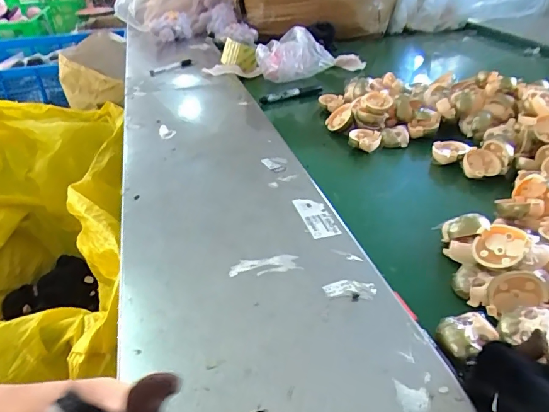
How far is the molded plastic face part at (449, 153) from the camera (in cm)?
63.4
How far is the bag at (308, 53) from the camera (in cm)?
99.3
